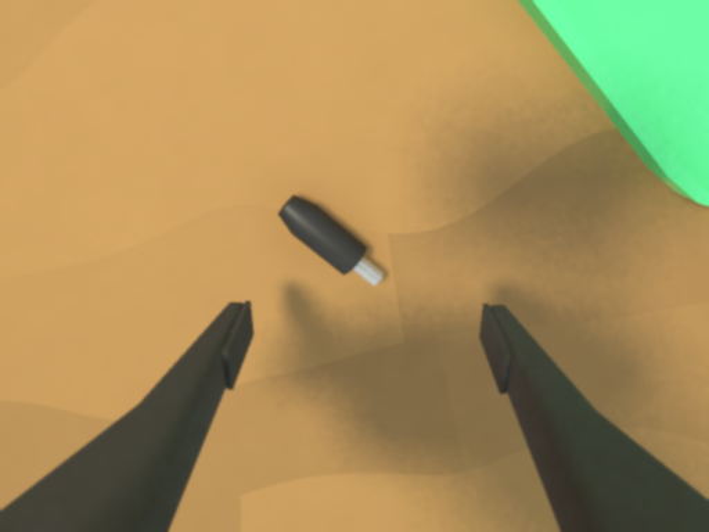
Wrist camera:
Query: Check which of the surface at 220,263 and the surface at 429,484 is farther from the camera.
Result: the surface at 429,484
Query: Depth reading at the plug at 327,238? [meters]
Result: 0.152 m
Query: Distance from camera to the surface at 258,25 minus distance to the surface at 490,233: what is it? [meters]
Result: -0.026 m
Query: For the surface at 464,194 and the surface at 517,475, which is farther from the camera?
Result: the surface at 517,475
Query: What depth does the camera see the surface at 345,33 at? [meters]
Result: 0.139 m
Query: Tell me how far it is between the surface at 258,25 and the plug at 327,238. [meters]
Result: 0.062 m
